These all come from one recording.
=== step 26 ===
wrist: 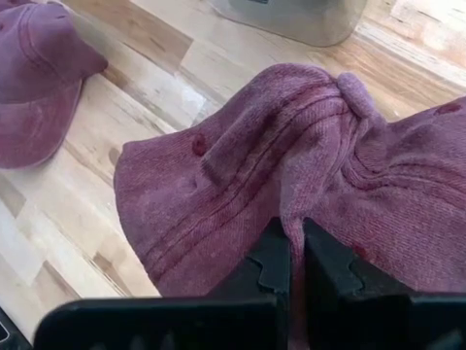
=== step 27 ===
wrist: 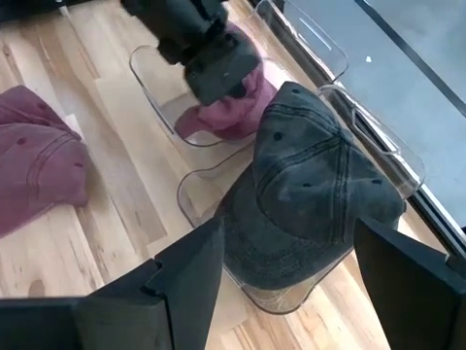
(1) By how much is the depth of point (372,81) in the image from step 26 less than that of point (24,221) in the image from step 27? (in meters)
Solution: 0.149m
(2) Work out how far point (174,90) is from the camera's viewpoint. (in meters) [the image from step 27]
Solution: 0.507m
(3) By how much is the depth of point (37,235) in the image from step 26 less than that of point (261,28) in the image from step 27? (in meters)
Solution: 0.171m
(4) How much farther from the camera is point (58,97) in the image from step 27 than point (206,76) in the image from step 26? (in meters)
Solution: 0.172m
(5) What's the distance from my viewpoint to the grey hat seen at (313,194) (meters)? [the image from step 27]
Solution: 0.286m
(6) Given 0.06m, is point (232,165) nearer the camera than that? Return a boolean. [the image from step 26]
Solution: false
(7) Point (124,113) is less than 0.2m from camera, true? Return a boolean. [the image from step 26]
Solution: false
